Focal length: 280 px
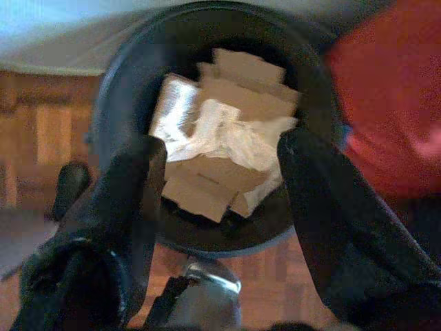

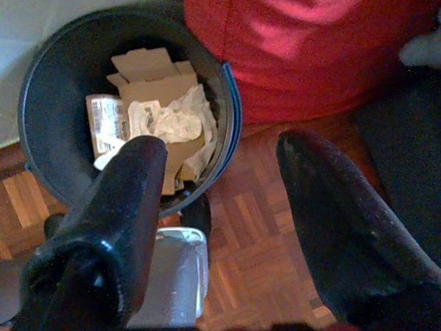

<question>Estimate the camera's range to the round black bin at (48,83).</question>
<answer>40.5 centimeters</answer>
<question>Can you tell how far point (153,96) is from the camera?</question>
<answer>51.2 centimeters</answer>
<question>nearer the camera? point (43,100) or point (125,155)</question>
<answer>point (125,155)</answer>
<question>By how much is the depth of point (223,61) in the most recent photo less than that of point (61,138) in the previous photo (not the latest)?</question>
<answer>25.0 centimeters</answer>
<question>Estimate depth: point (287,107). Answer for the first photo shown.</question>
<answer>43.2 centimeters</answer>
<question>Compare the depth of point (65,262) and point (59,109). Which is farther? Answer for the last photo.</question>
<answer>point (59,109)</answer>
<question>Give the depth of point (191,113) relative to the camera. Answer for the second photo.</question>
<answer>49.2 centimeters</answer>
